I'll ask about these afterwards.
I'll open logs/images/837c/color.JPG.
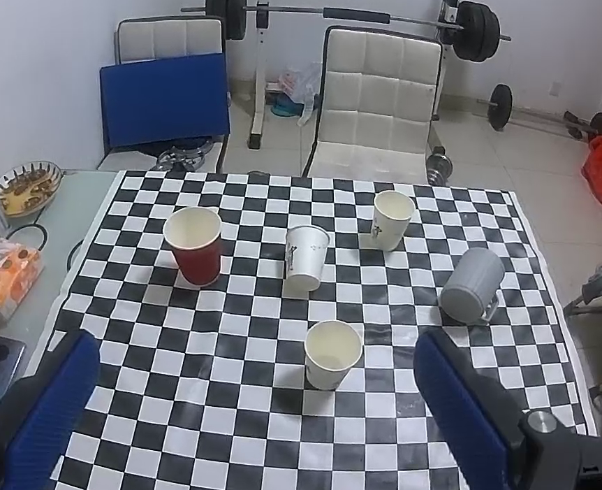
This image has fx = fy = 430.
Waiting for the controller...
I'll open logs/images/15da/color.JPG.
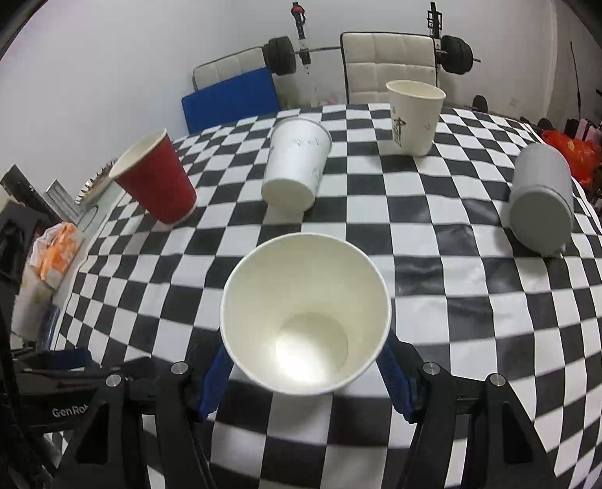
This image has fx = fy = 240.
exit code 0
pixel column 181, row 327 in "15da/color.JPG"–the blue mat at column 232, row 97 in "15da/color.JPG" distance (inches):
44
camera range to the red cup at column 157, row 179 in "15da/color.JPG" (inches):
9
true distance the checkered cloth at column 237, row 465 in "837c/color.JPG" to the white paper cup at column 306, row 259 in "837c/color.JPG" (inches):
13
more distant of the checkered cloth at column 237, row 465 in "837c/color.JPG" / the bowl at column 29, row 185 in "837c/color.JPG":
bowl
